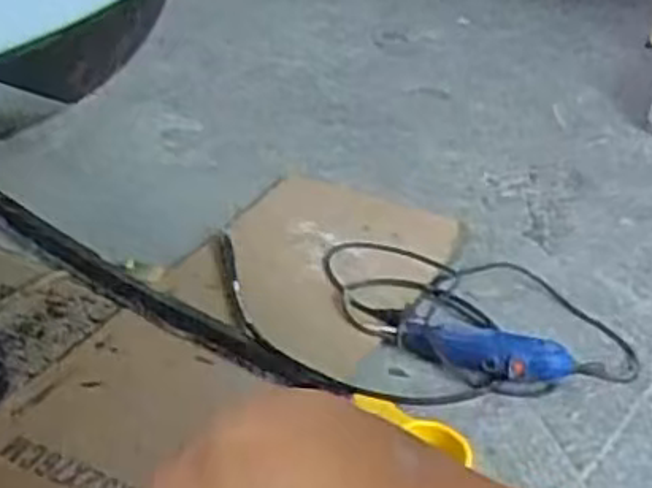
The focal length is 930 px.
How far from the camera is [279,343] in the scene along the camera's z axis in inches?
44.17

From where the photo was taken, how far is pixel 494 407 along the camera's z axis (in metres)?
1.050

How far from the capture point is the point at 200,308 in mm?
1187

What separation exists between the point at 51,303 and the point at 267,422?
87.9 cm

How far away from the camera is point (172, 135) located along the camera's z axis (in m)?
1.624

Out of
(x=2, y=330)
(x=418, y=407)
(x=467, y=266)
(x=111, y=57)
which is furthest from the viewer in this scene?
(x=467, y=266)

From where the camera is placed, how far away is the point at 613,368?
3.581ft

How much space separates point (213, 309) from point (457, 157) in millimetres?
603

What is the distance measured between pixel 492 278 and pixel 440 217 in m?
0.174

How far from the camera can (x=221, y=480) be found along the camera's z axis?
39.0cm

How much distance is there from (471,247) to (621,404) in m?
0.352

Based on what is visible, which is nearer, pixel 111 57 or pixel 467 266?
pixel 111 57

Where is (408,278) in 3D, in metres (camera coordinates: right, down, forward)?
(0.112, 0.046, 1.269)

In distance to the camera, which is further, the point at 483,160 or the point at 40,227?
the point at 483,160

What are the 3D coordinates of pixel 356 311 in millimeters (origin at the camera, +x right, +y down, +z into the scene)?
(39, 86, 1192)

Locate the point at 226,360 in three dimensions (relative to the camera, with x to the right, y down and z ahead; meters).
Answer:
(-0.118, 0.137, 1.094)

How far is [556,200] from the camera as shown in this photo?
1.456 meters

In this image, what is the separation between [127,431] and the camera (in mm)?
1000

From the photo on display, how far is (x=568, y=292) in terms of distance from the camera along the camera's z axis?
4.087 ft

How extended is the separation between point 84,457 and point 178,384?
148 millimetres

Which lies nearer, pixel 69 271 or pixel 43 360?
pixel 43 360

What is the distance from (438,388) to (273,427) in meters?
0.709

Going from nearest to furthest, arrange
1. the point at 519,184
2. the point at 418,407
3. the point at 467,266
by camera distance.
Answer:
the point at 418,407
the point at 467,266
the point at 519,184
